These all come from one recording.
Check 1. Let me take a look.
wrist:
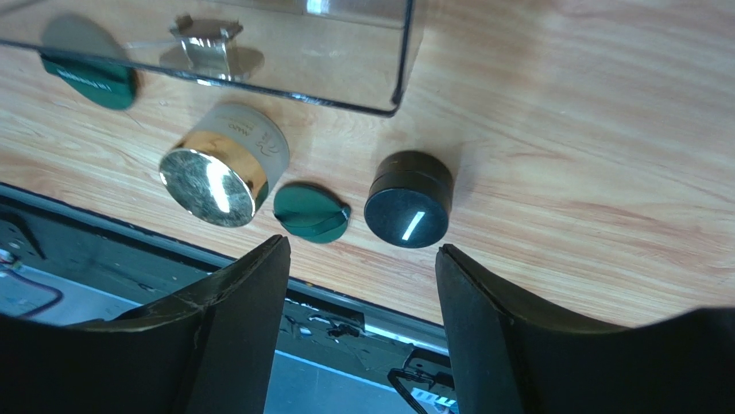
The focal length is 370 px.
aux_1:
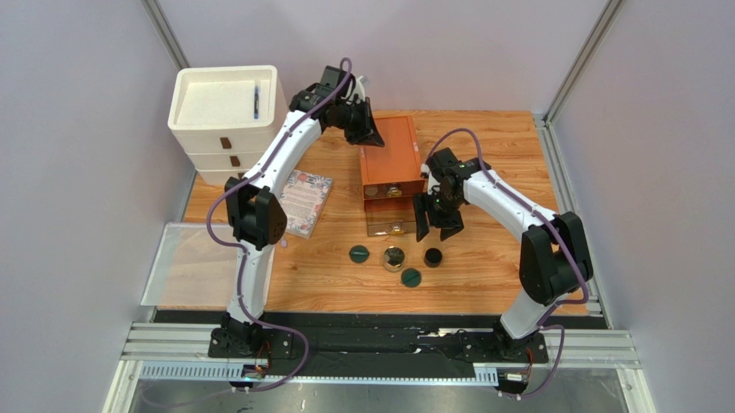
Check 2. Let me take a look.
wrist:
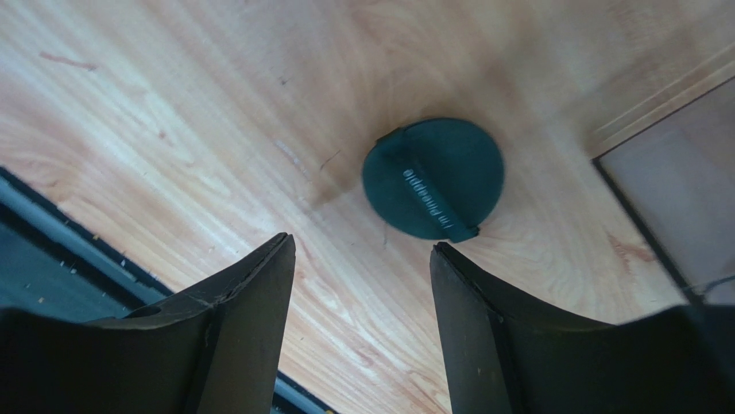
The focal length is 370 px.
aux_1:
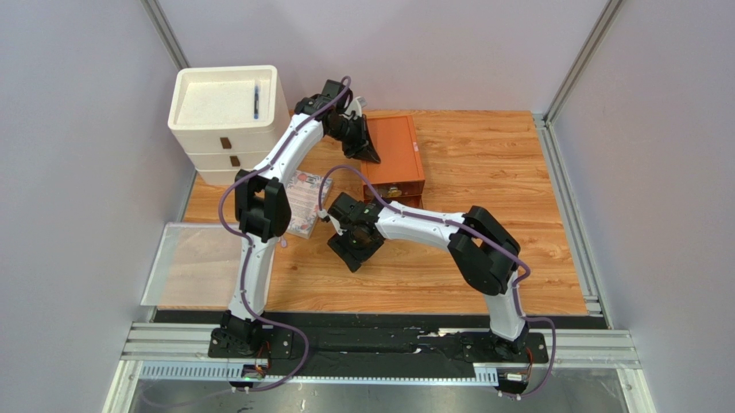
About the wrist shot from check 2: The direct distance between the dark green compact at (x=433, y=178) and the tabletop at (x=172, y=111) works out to 4.1 inches.
